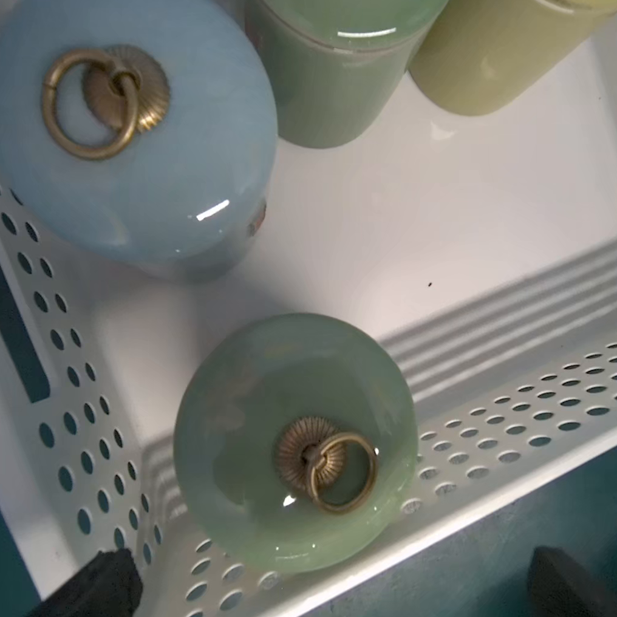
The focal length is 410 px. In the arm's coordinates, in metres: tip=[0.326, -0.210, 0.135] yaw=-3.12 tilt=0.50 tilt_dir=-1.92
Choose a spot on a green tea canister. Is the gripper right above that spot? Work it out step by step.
Green tea canister: pixel (295, 444)
Spot straight below the gripper: (319, 508)
Offset right in the picture ≈ -0.007 m
Offset up in the picture ≈ 0.017 m
Picture right, in the arm's axes = (cos(yaw), sin(yaw)) = (cos(-3.12), sin(-3.12)) = (-1.000, -0.022)
Picture up, in the arm's axes = (-sin(yaw), cos(yaw)) = (0.022, -1.000)
Move = offset right * picture right + offset up * picture up = -0.007 * (-1.000, -0.022) + 0.017 * (0.022, -1.000) = (0.007, -0.017) m
New position = tip + move = (0.326, -0.210) + (0.007, -0.017) = (0.333, -0.227) m
Distance to move = sqrt(0.007^2 + (-0.017)^2) = 0.018 m
Lined up (within 0.02 m)? 0.018 < 0.02, so yes
